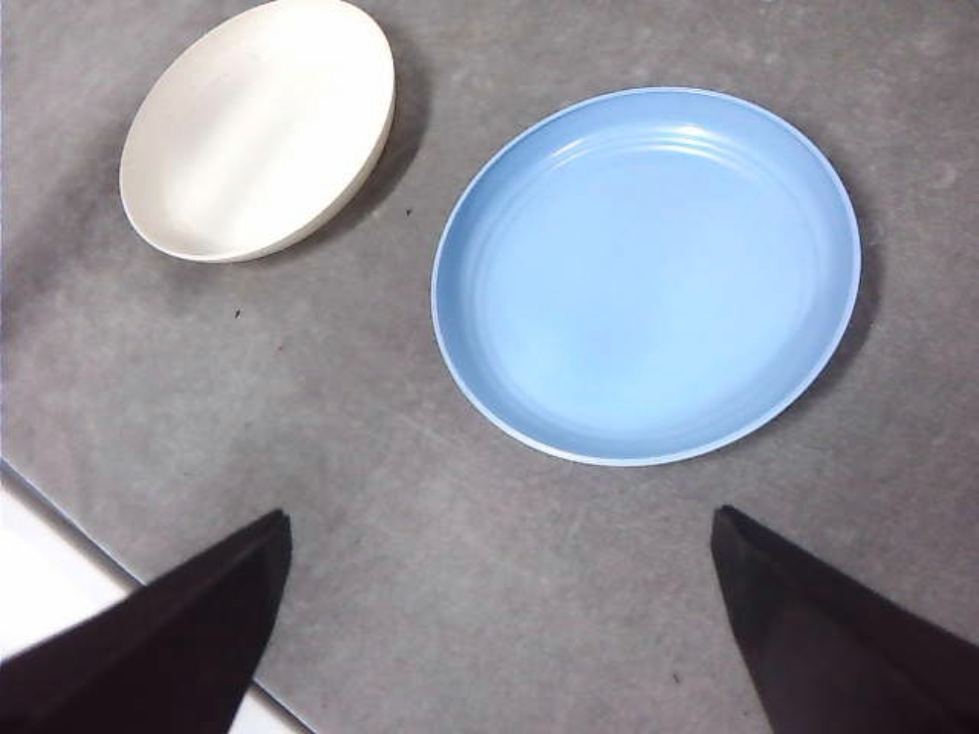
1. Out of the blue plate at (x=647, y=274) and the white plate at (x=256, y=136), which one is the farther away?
white plate
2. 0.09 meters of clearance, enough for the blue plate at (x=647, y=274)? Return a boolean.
False
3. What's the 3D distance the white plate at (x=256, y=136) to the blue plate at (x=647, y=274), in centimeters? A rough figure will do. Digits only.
29
